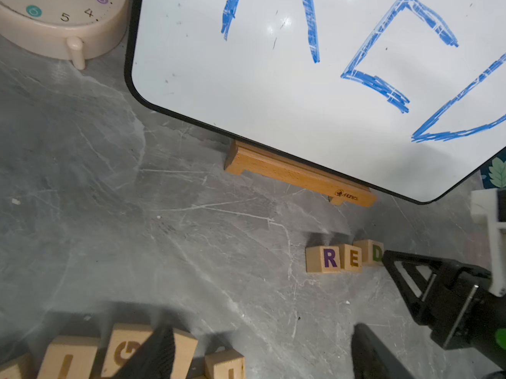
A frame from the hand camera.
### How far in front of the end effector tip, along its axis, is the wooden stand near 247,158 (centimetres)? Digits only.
17.4

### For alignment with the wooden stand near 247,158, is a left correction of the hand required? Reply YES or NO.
YES

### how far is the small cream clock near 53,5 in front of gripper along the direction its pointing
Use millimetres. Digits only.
205

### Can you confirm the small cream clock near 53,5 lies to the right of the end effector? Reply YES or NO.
NO

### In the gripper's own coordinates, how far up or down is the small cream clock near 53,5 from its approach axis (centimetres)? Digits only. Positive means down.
-12.3

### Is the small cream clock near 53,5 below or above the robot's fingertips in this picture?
above

